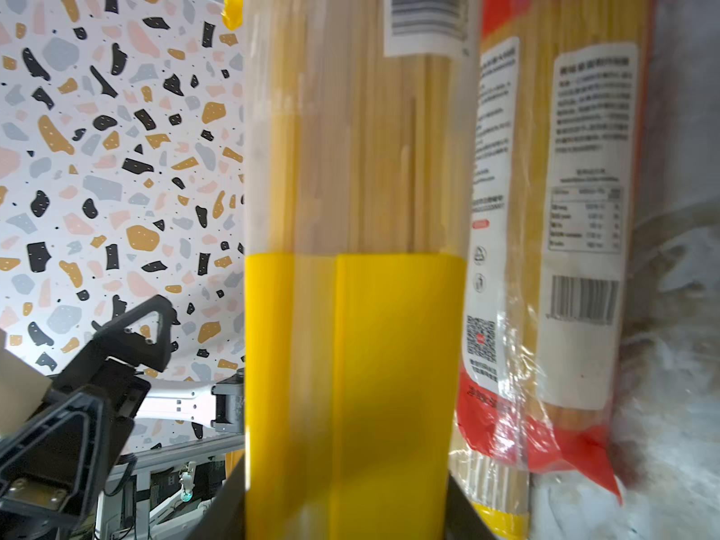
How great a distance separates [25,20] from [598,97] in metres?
0.916

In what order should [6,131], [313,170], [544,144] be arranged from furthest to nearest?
[6,131] → [544,144] → [313,170]

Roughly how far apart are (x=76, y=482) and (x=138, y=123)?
704 mm

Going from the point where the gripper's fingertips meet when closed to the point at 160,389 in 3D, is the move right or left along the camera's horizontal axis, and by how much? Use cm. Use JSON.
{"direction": "left", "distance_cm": 31.0}

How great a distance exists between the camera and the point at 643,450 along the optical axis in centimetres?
16.0

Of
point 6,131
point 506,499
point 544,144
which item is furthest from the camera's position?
point 6,131

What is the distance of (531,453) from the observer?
0.531 feet

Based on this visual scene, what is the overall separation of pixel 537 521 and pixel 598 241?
0.565 feet

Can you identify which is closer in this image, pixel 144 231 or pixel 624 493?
pixel 624 493

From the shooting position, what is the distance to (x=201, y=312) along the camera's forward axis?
0.729m

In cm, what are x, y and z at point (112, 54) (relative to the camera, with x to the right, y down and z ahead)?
(-52.1, -42.5, 60.0)

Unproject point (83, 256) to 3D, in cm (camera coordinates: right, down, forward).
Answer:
(-59.2, -2.8, 60.8)

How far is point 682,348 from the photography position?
149mm

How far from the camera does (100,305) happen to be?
2.060ft

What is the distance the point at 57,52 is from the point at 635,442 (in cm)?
96.8

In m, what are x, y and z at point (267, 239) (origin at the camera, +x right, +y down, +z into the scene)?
(-0.018, -0.005, 0.056)

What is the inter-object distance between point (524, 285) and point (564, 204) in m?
0.042

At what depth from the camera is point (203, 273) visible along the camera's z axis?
28.48 inches

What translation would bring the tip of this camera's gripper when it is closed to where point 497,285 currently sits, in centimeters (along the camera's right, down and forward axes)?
(8.4, -4.2, 8.2)

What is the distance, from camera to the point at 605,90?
0.149 m

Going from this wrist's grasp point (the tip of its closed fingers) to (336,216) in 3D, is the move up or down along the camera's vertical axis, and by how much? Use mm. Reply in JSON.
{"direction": "up", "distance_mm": 59}

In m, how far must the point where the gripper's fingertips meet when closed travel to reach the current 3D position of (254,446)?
0.045

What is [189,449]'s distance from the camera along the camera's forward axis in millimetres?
748

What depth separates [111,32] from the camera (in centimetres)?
59.5

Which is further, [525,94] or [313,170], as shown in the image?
[525,94]

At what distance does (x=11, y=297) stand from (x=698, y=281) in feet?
3.085
